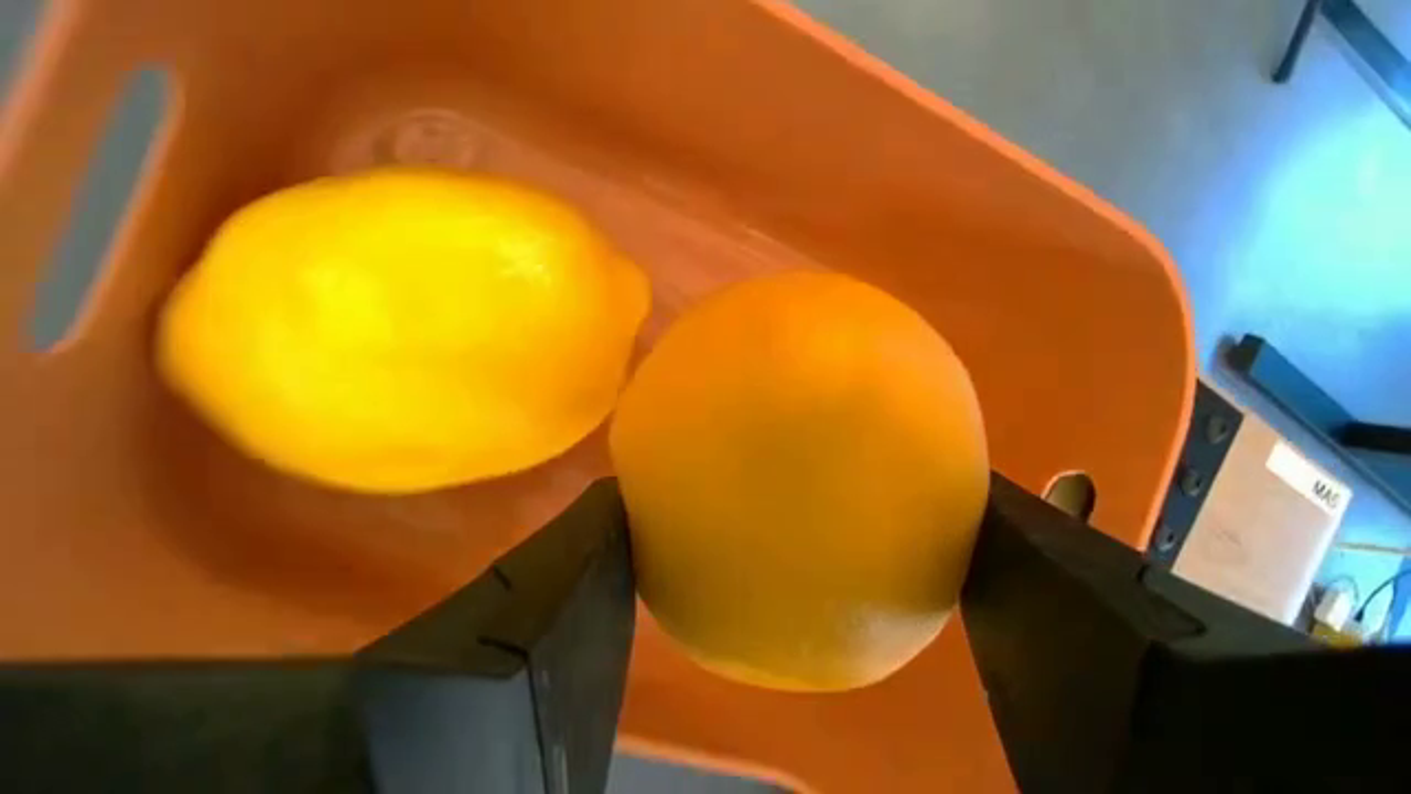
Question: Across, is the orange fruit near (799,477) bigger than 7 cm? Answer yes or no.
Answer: no

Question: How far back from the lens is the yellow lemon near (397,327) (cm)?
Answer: ~13 cm

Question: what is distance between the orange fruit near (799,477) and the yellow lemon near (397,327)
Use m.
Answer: ~0.09 m

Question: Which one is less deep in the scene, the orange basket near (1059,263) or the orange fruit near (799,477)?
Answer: the orange fruit

